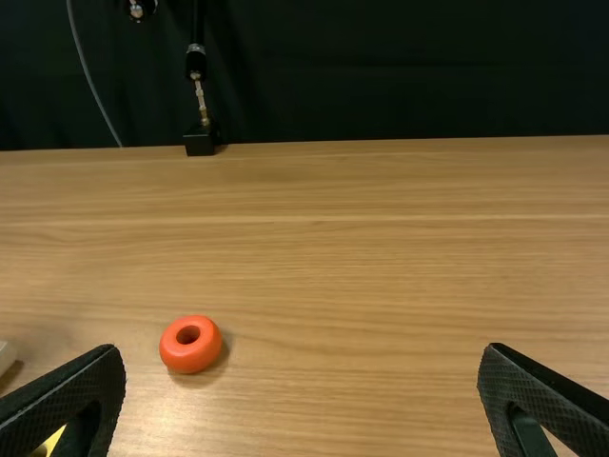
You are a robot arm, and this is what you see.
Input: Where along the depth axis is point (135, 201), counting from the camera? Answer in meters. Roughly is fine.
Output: 0.48 m
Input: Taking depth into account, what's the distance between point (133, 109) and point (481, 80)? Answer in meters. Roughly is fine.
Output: 0.65 m
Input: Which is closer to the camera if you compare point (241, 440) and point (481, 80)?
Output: Point (241, 440)
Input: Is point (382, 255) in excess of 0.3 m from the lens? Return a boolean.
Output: True
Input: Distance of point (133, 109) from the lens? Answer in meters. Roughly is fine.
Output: 0.72 m
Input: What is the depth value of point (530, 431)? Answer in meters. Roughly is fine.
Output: 0.08 m
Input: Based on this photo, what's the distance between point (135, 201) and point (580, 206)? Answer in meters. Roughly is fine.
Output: 0.53 m
